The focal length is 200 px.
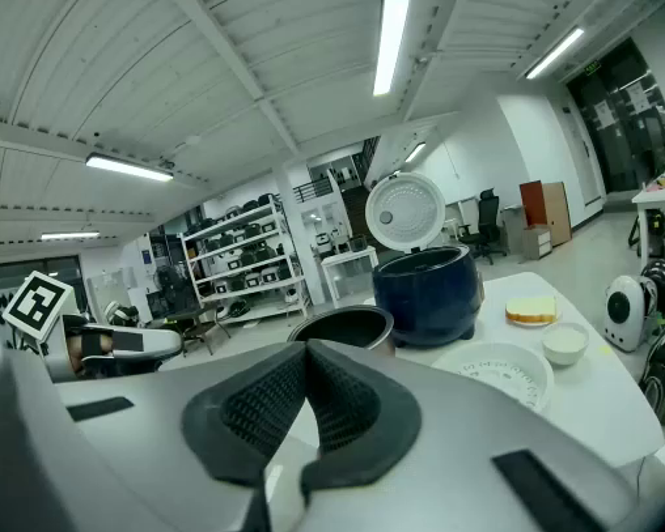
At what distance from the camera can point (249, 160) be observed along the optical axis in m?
3.071

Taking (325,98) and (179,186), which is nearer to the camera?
(325,98)

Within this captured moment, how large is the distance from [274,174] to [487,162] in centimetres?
385.3

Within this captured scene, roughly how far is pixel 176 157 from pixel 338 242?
4066 mm

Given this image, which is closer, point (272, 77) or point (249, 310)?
point (272, 77)

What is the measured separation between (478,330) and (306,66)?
251.6 centimetres

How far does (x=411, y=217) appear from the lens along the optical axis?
64.9 centimetres

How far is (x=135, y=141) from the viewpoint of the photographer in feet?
4.560

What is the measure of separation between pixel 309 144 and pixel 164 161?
236.8 cm

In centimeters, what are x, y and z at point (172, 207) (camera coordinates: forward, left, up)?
(342.1, 354.5, 123.9)

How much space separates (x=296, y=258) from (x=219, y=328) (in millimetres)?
1935

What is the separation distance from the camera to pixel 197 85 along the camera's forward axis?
45.45 inches

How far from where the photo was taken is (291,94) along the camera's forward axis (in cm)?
182.5

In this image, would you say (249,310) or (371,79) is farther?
(249,310)

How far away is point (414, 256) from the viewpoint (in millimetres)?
631

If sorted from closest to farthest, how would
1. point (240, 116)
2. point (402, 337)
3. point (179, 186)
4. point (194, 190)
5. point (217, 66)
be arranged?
point (402, 337) → point (217, 66) → point (240, 116) → point (179, 186) → point (194, 190)

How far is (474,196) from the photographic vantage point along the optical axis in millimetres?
3290

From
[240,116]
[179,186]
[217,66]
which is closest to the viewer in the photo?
[217,66]

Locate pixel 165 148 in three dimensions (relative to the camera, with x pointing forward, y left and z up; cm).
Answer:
(180.0, 221.1, 153.5)

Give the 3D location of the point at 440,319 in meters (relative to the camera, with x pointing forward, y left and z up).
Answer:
(0.433, -0.249, -0.126)

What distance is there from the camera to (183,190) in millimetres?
3127

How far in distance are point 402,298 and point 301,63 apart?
2.352 m

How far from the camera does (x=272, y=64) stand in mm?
1286
